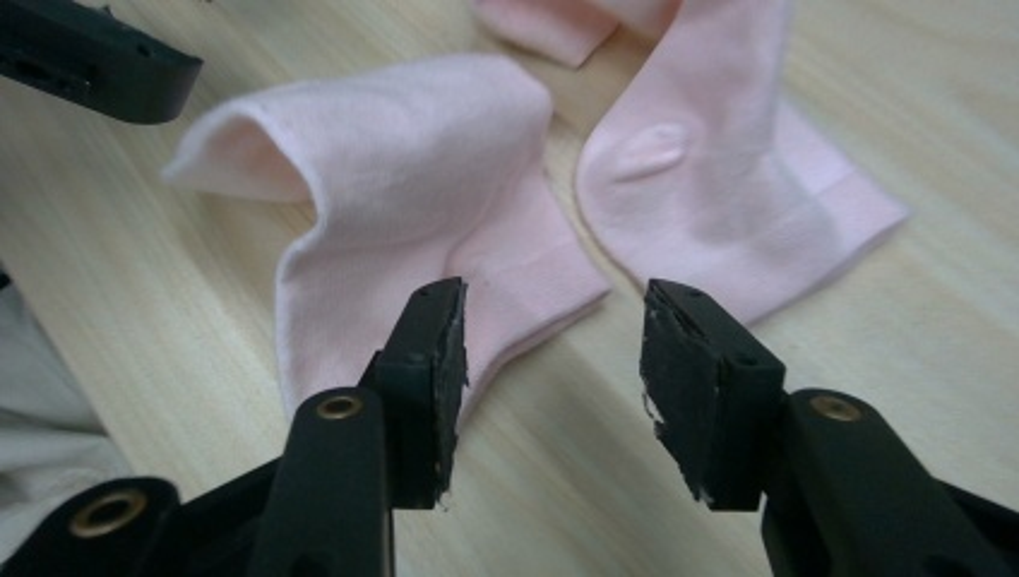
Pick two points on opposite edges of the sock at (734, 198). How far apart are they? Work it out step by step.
Real size ~ 7.4 cm
Endpoints: (654, 54), (791, 300)
Size in the image = sqrt((791 - 654)**2 + (300 - 54)**2) = 282 px
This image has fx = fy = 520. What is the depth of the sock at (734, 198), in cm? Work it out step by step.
Distance from the camera = focal length * real size / size in the image = 520 * 7.4 / 282 = 13.6 cm
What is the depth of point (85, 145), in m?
0.174
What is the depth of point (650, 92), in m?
0.144
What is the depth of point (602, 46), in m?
0.167
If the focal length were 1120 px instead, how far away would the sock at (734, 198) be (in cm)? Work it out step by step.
Distance from the camera = focal length * real size / size in the image = 1120 * 7.4 / 282 = 29.4 cm
